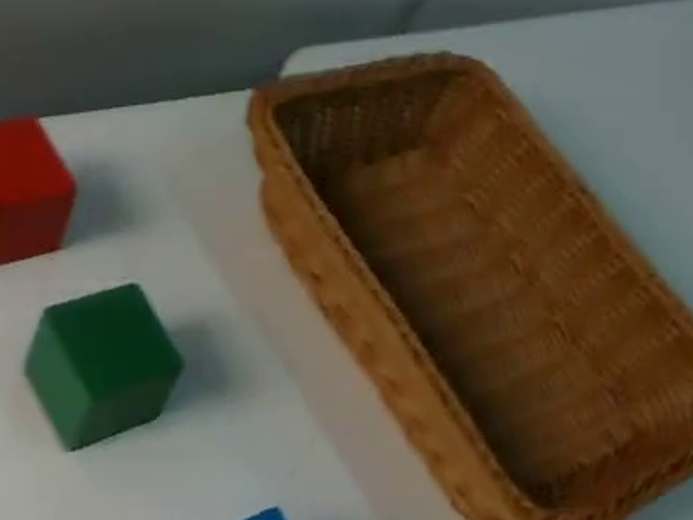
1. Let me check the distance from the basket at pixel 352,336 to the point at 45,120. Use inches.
8.5 in.
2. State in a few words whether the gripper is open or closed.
Can't tell; no gripper is visible
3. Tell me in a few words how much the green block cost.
Can't tell from the photo
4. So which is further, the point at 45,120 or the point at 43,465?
The point at 45,120.
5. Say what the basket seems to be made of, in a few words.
Woven wicker or rattan-like material
